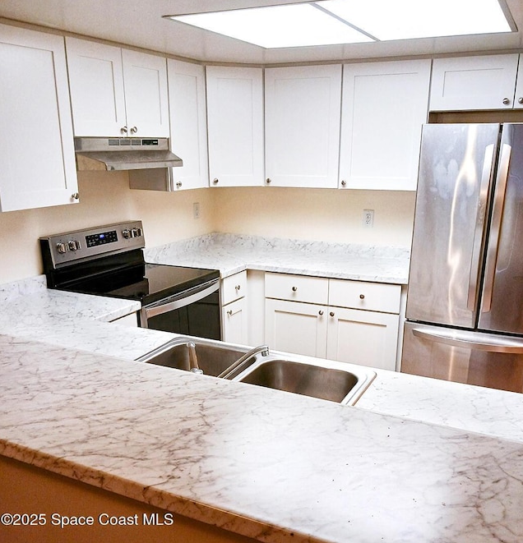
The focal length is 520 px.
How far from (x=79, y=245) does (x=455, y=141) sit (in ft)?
6.83

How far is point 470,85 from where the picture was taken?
2928mm

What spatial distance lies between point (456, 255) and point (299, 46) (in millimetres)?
1373

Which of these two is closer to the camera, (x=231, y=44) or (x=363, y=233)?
(x=231, y=44)

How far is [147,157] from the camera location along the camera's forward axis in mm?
2881

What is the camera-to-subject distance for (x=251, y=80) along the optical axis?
3.39 meters

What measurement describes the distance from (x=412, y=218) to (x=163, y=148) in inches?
67.7

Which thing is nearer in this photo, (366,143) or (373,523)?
(373,523)

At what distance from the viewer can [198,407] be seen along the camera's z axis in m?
1.04

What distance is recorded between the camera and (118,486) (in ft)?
2.71

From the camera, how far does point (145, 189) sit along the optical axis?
3221 millimetres

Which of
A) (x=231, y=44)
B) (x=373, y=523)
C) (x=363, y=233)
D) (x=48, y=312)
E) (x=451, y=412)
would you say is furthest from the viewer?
(x=363, y=233)

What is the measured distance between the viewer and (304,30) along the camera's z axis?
2346 millimetres

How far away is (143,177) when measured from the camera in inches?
126

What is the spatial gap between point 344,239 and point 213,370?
213cm

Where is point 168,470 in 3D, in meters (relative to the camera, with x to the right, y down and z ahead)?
(-0.15, 0.32, 0.84)

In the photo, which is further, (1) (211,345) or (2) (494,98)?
(2) (494,98)

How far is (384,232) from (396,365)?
97 centimetres

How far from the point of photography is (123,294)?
2.60m

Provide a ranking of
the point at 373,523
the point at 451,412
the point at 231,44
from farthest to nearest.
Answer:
the point at 231,44 > the point at 451,412 > the point at 373,523

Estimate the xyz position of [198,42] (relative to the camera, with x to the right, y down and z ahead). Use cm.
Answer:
(-33, -119, 267)

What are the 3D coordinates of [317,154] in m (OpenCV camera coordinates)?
(0.36, -0.76, 3.38)

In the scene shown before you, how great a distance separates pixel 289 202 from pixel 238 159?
60 centimetres
